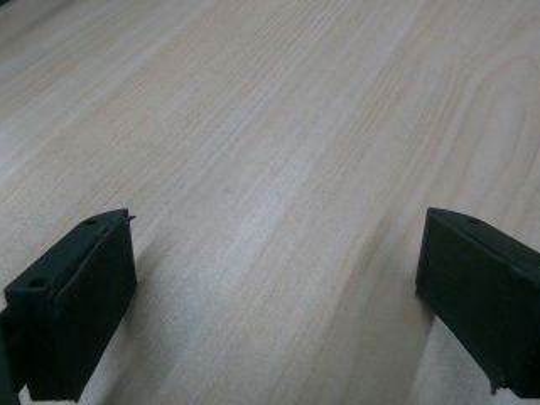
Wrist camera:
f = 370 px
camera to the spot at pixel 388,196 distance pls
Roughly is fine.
~12 centimetres
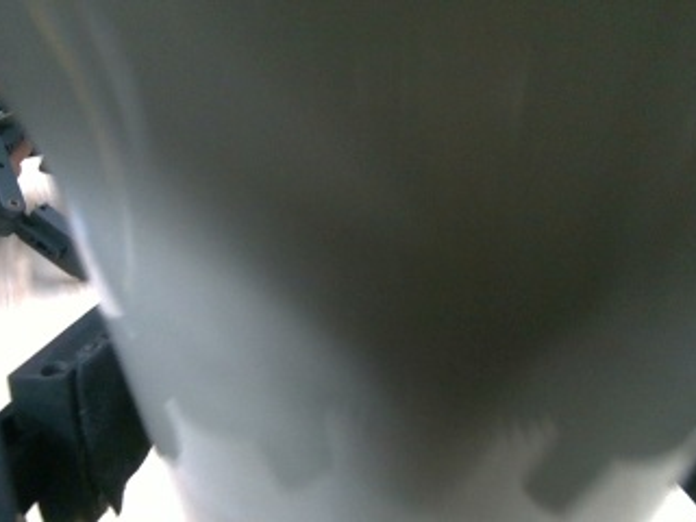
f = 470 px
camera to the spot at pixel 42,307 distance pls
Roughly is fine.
~22 centimetres
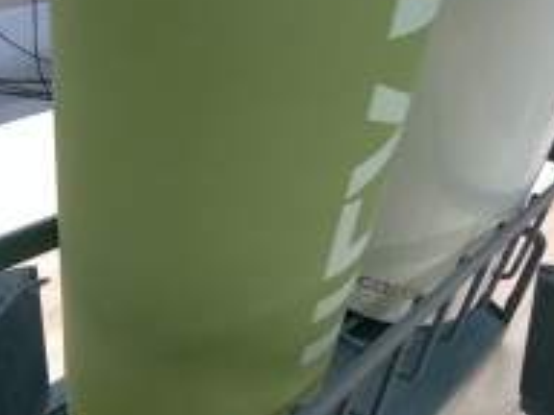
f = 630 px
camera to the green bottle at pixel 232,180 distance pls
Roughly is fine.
~10 centimetres
